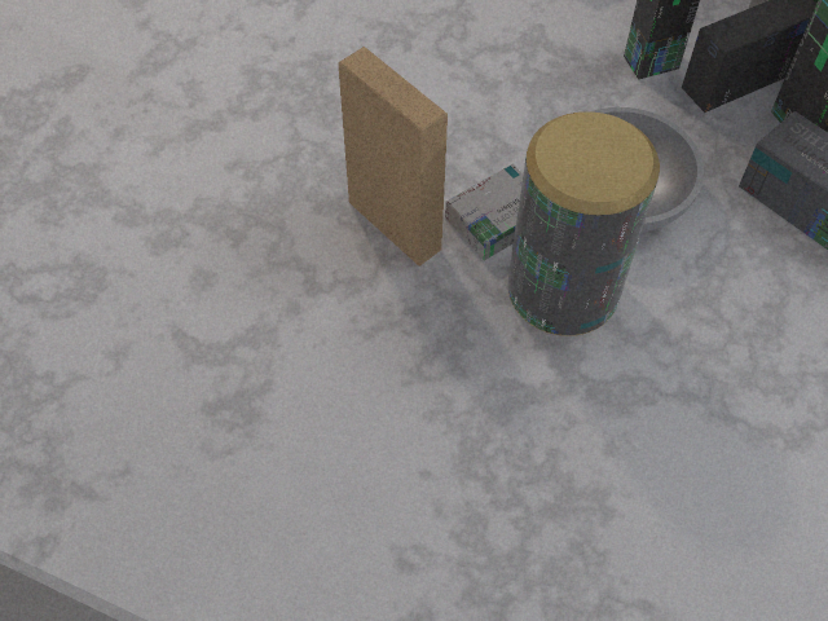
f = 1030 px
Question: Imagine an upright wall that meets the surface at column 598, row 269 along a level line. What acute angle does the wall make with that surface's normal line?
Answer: 90°.

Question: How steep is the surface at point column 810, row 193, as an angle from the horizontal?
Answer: 90°.

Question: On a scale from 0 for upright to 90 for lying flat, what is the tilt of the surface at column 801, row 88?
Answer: 0°.

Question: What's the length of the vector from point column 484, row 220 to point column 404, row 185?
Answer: 7 centimetres.

